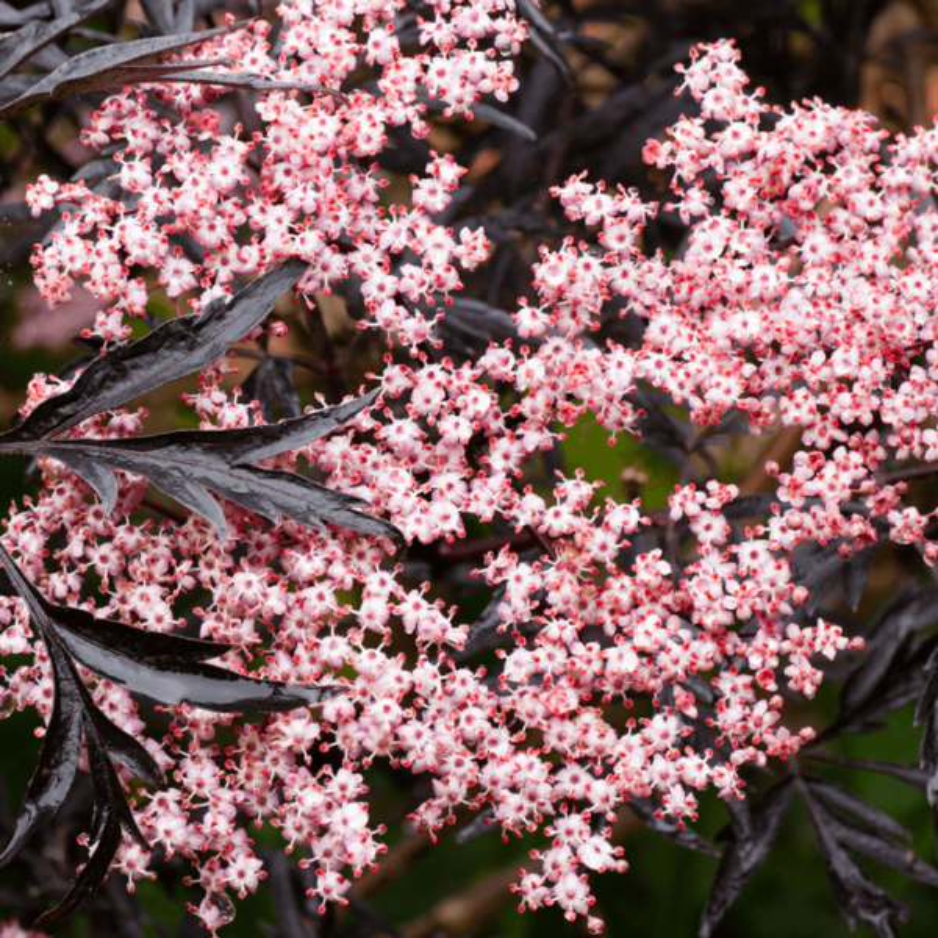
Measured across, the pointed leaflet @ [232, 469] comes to 2.0 cm.
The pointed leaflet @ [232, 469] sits 25.6 cm from the camera.
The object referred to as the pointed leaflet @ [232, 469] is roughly 7.5 cm long.
